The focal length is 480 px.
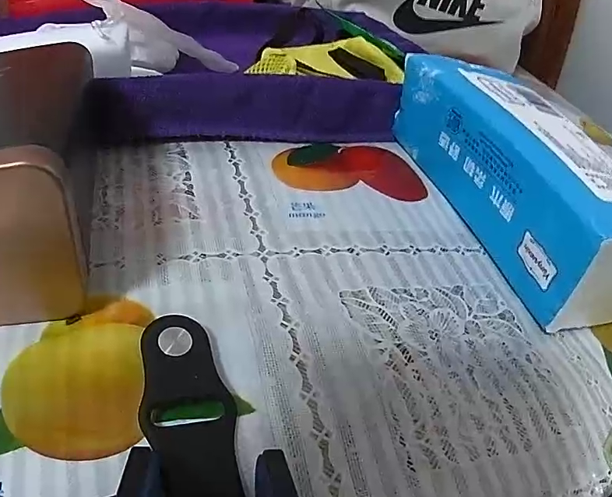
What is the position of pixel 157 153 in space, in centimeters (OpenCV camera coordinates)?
(-7.4, -5.1, 23.6)

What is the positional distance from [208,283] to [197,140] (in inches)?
4.28

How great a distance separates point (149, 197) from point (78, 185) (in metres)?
0.07

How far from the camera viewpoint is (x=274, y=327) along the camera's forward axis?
6.35 inches

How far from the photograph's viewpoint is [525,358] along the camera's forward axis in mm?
175

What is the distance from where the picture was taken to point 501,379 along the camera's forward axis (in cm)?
16.3

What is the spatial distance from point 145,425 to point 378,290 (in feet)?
0.34

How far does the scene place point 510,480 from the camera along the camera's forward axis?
132 millimetres

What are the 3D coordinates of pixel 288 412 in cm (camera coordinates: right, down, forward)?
(-0.4, 4.8, 13.7)

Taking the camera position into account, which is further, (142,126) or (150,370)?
(142,126)

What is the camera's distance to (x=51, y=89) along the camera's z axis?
5.81 inches

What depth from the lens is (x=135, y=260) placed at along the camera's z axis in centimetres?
17.5

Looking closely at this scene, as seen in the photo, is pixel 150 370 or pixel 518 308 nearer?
pixel 150 370

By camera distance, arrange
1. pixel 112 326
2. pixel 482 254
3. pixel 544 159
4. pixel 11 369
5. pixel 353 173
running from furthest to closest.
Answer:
pixel 353 173 > pixel 482 254 > pixel 544 159 > pixel 112 326 > pixel 11 369

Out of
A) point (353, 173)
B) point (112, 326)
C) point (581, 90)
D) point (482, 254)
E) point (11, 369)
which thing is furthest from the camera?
point (581, 90)

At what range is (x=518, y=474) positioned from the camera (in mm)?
134

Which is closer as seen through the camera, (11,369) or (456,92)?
(11,369)

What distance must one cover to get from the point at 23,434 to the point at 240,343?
2.95 inches

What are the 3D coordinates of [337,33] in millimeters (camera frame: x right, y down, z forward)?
(32, -176, 364)

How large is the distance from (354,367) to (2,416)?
11.3 centimetres

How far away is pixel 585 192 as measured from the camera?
6.72 inches

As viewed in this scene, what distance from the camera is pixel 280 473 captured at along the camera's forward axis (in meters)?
0.10

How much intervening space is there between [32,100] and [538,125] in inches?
8.51
